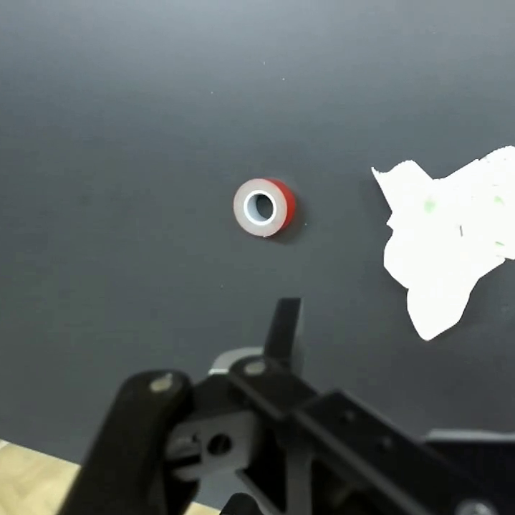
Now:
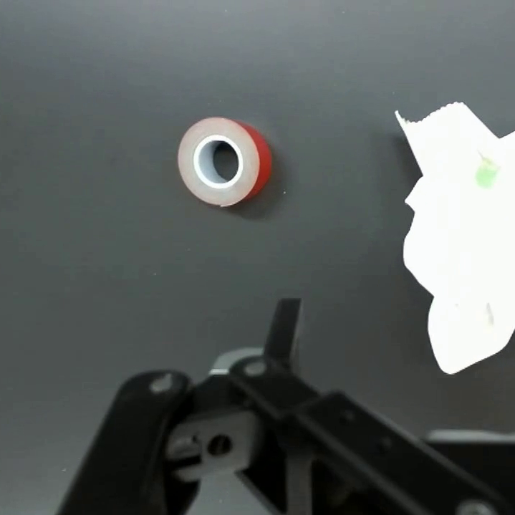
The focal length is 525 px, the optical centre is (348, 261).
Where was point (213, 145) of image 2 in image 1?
[256, 196]
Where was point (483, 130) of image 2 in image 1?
[425, 176]
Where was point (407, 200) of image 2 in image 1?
[387, 223]
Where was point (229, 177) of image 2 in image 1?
[268, 217]
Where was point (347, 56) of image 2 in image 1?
[340, 132]
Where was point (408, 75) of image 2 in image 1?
[381, 141]
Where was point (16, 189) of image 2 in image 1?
[124, 235]
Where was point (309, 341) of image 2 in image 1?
[329, 326]
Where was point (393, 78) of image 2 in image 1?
[371, 143]
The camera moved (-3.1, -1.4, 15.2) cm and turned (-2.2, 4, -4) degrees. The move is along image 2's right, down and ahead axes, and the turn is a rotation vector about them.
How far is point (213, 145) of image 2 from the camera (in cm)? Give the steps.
Match in image 1: (256, 196)
Lens distortion: small
Corrected for the turn = (256, 196) rotated by (2.2, -4, 4) degrees = (223, 167)
Shift in y = 167 - 145 = 22 px
Pixels from centre = 167 - 261 = -94 px
Depth = (focal length × move down - pixels from centre × move ahead) / shift = (525 × (-1.4) - (-94) × 15.2) / 22 = (-735 - (-1428.8)) / 22 = 693.8 / 22 = 31.5 cm
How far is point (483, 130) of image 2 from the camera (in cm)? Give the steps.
Match in image 1: (425, 176)
Lens distortion: small
Corrected for the turn = (425, 176) rotated by (2.2, -4, 4) degrees = (395, 160)
Shift in x = 395 - 483 = -88 px
Pixels from centre = 395 - 348 = 47 px
Depth = (focal length × move right - pixels from centre × move ahead) / shift = (525 × (-3.1) - 47 × 15.2) / (-88) = (-1627.5 - 714.4) / (-88) = -2341.9 / (-88) = 26.6 cm
